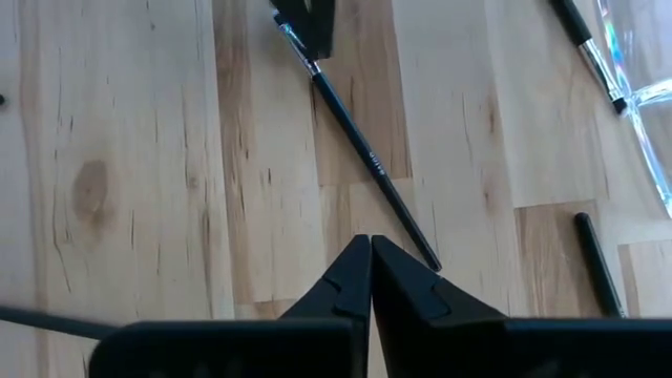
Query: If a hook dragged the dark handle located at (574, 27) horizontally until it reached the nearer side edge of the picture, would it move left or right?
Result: Right
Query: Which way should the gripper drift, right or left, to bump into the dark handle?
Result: Right
